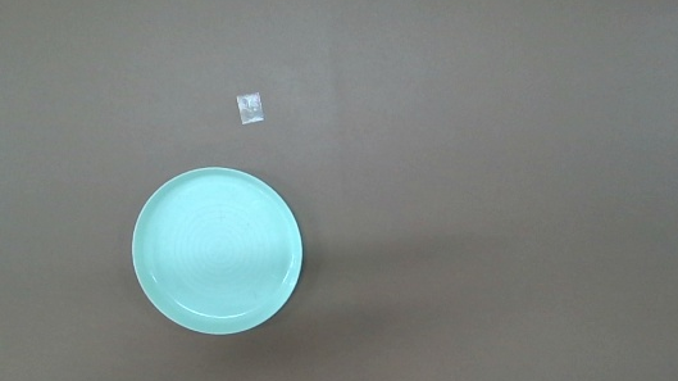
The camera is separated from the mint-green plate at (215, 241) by 55.0 cm.
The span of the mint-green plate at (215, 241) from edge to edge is 18.4 cm.
